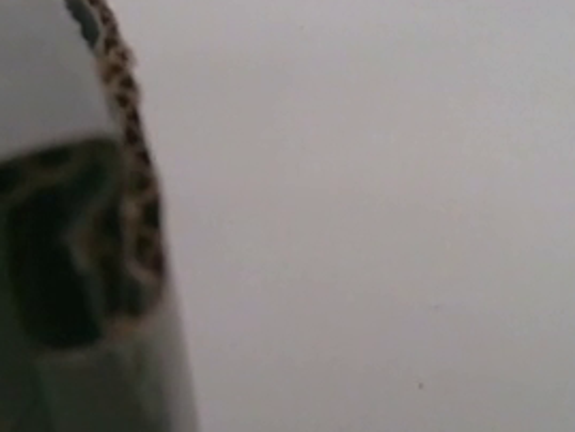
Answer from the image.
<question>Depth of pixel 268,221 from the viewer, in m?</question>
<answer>0.242 m.</answer>
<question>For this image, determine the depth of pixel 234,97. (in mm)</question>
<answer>263 mm.</answer>
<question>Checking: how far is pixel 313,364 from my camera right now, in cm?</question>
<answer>22.1 cm.</answer>
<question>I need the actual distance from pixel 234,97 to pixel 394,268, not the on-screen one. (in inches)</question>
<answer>2.9 in.</answer>
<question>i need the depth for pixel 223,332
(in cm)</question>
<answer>22.1 cm.</answer>
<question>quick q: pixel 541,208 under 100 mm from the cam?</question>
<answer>No.</answer>
